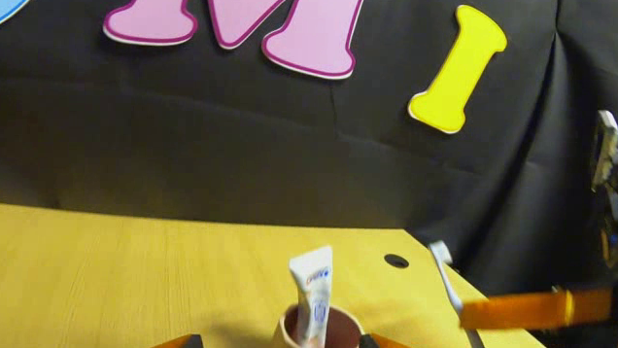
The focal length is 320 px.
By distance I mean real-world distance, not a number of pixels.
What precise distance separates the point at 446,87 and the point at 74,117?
614 mm

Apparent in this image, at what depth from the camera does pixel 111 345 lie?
0.737ft

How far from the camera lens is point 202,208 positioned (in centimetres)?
49.6

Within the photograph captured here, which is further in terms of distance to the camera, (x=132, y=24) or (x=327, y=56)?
(x=327, y=56)

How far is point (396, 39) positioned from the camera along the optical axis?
0.450 metres

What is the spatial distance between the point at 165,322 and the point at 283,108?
14.19 inches

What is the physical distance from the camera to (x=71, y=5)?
9.95 inches

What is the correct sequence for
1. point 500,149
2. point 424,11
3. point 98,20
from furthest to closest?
point 500,149 > point 424,11 > point 98,20

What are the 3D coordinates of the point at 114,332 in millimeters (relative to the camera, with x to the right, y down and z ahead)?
(-207, 188, 242)

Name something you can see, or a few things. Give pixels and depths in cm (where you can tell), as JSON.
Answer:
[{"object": "white toothpaste tube", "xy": [313, 296]}, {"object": "wooden desktop", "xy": [53, 285], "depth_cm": 26.4}, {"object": "white toothbrush", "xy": [443, 260]}]

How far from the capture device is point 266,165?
488mm

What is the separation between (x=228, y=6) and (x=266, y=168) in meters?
0.285

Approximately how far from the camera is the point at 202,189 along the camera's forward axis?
47.7 centimetres

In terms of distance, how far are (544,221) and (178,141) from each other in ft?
3.013

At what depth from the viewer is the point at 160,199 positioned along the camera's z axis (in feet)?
1.516

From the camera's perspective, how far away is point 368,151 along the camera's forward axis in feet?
1.768

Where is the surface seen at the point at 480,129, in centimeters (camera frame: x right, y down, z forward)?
(37.8, -11.8, 60.8)

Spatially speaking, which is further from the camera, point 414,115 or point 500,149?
point 500,149
